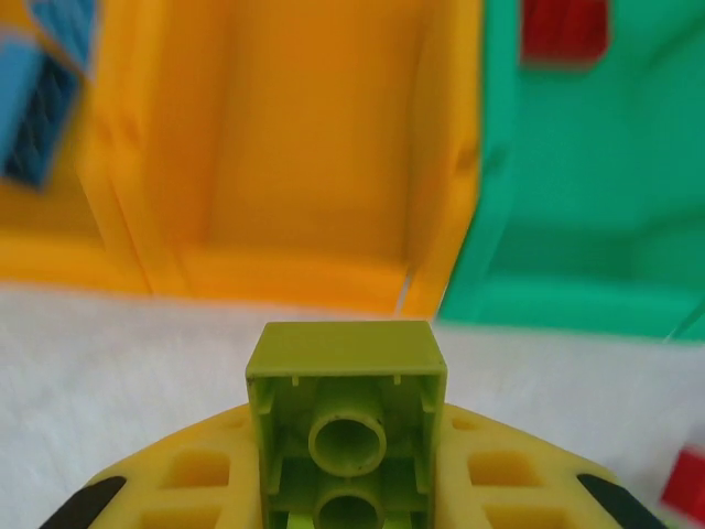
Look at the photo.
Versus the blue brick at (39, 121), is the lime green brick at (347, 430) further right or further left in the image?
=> right
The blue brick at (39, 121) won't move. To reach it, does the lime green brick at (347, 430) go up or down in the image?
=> up
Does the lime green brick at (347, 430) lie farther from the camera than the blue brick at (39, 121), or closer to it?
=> closer
